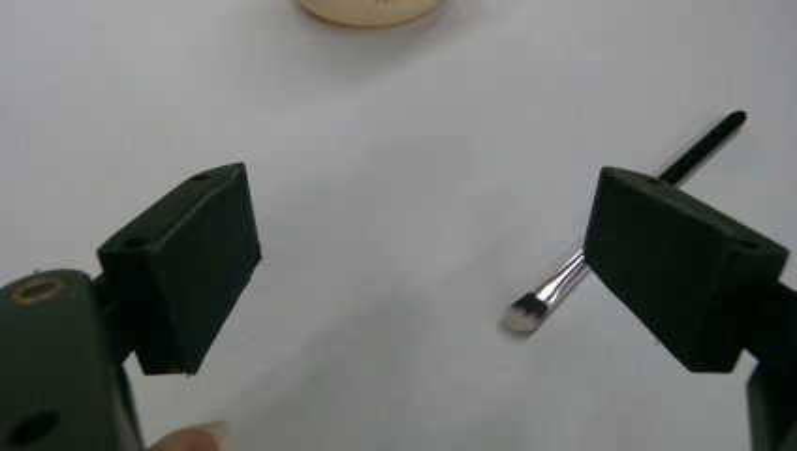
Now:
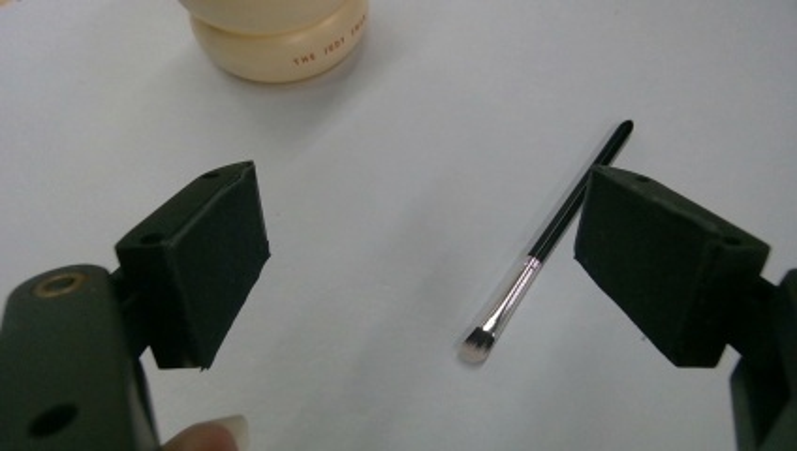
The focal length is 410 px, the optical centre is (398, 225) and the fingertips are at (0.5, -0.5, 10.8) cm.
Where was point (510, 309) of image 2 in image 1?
[573, 278]
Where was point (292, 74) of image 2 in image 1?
[371, 15]
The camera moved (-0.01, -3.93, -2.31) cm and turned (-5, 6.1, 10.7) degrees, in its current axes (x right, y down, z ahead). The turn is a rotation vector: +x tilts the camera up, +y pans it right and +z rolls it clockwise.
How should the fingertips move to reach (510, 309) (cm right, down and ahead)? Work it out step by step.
Match in image 1: (573, 278)
Lens distortion: small
Corrected for the turn = (573, 278) rotated by (5, -6.1, -10.7) degrees = (526, 213)
Parallax in y = 213 − 309 = -96 px
Pixels from centre = 213 − 225 = -12 px
Depth = (focal length × move down − pixels from centre × move ahead) / parallax = (410 × (-3.93) − (-12) × (-2.31)) / (-96) = (-1611.3 − 27.72) / (-96) = -1639.02 / (-96) = 17.1 cm
Right of the camera = (x − centre x) × depth / focal length = (510 − 398) × 17.1 / 410 = 4.7 cm
Down from the camera = (y − centre y) × depth / focal length = (309 − 225) × 17.1 / 410 = 3.5 cm
From the fingertips = (right, down, depth) − fingertips = (4.7, 3.5, 17.1) − (0.5, -0.5, 10.8) = (4.2, 4.0, 6.3) cm
Is that point where the fingertips would close? no
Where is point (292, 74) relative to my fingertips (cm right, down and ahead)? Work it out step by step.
Match in image 1: (371, 15)
Lens distortion: small
Corrected for the turn = (371, 15) rotated by (5, -6.1, -10.7) degrees = (279, -23)
Parallax in y = -23 − 74 = -97 px
Pixels from centre = -23 − 225 = -248 px
Depth = (focal length × move down − pixels from centre × move ahead) / parallax = (410 × (-3.93) − (-248) × (-2.31)) / (-97) = (-1611.3 − 572.88) / (-97) = -2184.18 / (-97) = 22.5 cm
Right of the camera = (x − centre x) × depth / focal length = (292 − 398) × 22.5 / 410 = -5.8 cm
Down from the camera = (y − centre y) × depth / focal length = (74 − 225) × 22.5 / 410 = -8.3 cm
From the fingertips = (right, down, depth) − fingertips = (-5.8, -8.3, 22.5) − (0.5, -0.5, 10.8) = (-6.3, -7.8, 11.7) cm
Is that point where the fingertips would close? no
